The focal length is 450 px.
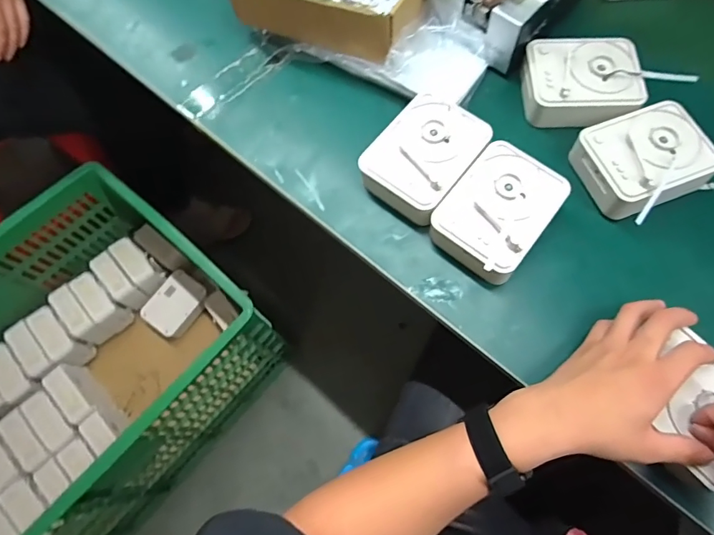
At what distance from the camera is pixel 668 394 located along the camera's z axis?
0.324 m

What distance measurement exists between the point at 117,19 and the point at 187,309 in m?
0.616

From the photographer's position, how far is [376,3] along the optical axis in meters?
0.557

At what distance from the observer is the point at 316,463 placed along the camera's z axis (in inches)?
42.00

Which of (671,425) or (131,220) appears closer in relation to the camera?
(671,425)

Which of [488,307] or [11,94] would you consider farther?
[11,94]

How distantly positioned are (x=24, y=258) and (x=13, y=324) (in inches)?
6.66

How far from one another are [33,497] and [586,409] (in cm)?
100.3

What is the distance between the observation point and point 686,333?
1.228 feet

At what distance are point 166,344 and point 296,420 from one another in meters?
0.333

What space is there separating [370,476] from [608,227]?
0.340 m

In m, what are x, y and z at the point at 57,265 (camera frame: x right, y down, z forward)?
(-0.613, -0.012, 1.035)

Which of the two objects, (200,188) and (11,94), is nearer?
(11,94)

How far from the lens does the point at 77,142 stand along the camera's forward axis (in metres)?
1.053

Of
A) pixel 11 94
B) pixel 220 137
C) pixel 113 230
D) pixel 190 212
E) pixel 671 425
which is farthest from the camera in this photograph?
pixel 190 212

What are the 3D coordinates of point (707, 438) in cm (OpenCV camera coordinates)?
(28.0, 13.7, 34.1)

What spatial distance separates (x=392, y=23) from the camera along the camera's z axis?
464mm

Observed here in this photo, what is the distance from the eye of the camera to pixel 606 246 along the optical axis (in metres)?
0.457

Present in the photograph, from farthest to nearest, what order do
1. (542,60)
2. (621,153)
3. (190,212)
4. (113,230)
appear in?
(190,212)
(113,230)
(542,60)
(621,153)

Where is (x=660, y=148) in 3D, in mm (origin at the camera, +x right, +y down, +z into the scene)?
(317, -124, 428)

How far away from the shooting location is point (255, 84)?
0.565 m

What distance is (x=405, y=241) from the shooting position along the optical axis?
1.577ft

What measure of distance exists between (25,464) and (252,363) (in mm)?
420
